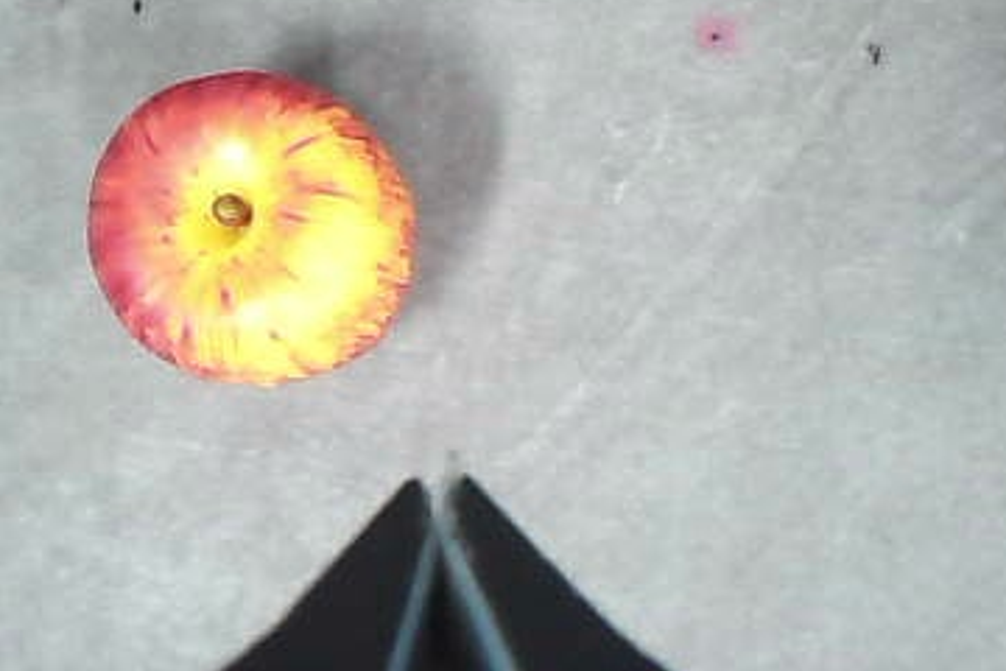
Measured across, the apple comes to 0.07 meters.
The apple has a depth from the camera of 0.28 meters.
